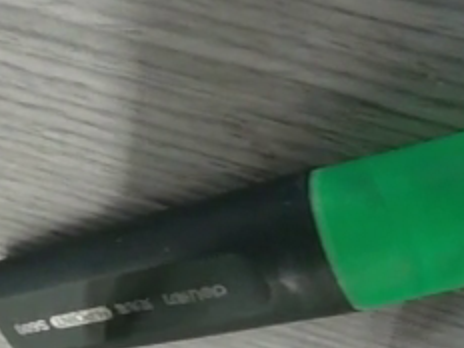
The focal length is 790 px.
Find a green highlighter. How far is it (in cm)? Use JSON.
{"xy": [427, 219], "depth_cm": 12.1}
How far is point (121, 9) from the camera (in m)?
0.128
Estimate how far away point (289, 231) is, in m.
0.129
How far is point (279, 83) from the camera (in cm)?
13.0
